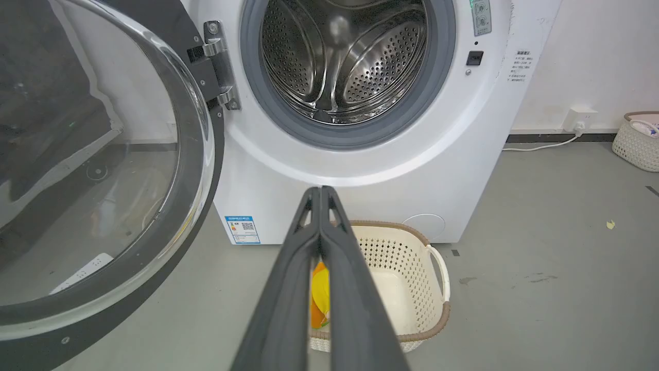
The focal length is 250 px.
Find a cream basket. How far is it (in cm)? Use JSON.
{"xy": [397, 249], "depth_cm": 58.0}
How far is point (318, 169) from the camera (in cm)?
53.2
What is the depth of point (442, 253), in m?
0.666
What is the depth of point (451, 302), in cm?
56.4
